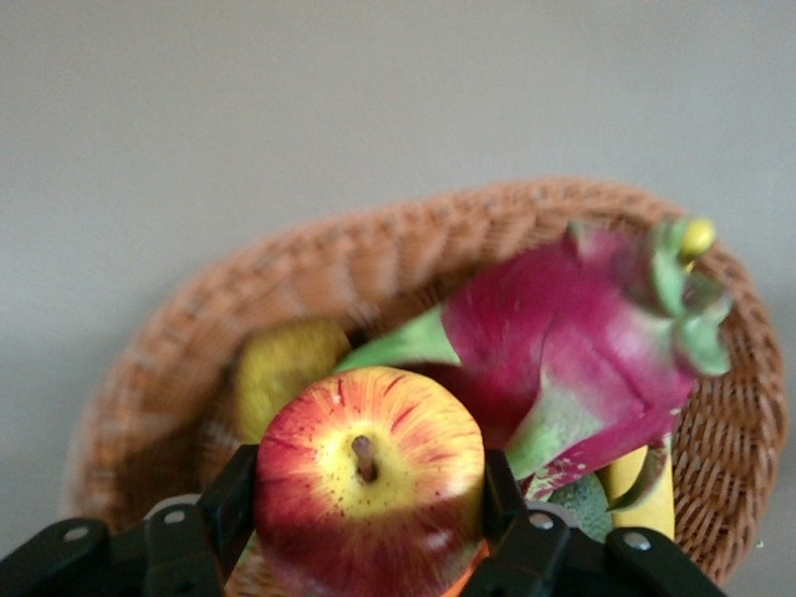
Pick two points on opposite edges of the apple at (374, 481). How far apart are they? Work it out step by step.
Actual size ~ 6.1 cm
Edges: (255, 481), (483, 481)
Size in pixels = 483 - 255 = 228 px
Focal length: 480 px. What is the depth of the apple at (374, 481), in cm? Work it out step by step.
Depth = focal length * actual size / size in pixels = 480 * 6.1 / 228 = 12.8 cm
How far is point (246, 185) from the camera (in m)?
0.249
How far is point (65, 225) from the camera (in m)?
0.228
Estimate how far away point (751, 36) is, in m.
0.331
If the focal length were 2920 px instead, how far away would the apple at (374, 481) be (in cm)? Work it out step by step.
Depth = focal length * actual size / size in pixels = 2920 * 6.1 / 228 = 78.1 cm
